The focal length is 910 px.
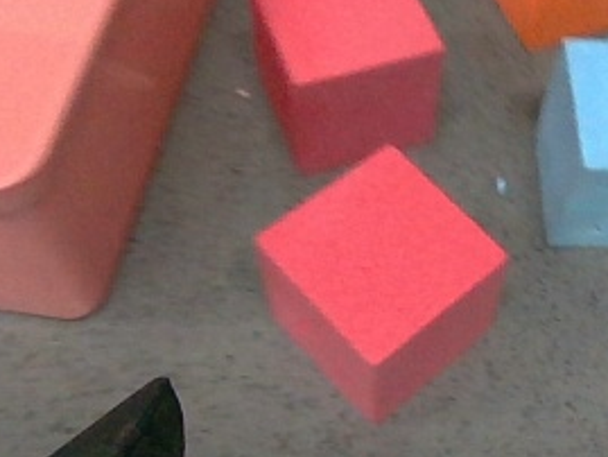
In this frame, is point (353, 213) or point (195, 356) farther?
point (195, 356)

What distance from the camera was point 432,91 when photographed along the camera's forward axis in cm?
35.3

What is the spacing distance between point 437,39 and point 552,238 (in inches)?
3.52

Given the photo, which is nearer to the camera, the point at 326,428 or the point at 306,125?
the point at 326,428

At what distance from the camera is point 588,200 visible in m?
0.320

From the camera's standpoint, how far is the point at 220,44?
418 mm

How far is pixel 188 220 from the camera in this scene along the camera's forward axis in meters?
0.366

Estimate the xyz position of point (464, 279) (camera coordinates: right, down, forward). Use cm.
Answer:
(5.1, 1.6, 28.2)

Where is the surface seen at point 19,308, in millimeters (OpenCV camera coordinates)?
(-97, 28, 335)

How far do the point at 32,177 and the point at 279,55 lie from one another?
0.365 ft

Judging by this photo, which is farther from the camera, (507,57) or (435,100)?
(507,57)

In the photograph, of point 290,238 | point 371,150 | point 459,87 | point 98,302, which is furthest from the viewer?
point 459,87

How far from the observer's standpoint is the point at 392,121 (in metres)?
0.359

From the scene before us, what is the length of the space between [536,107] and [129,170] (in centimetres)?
17.4

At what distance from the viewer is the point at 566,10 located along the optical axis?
391 millimetres

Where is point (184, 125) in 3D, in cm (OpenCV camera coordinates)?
(-4.8, -4.3, 39.3)

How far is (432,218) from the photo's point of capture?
0.293m

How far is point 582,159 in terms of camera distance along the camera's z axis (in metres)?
0.305

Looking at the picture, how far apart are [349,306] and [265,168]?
0.116 meters

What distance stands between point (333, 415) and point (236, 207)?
9.7 cm

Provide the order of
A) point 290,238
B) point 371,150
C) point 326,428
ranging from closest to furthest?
point 290,238, point 326,428, point 371,150

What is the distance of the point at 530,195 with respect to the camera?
366mm
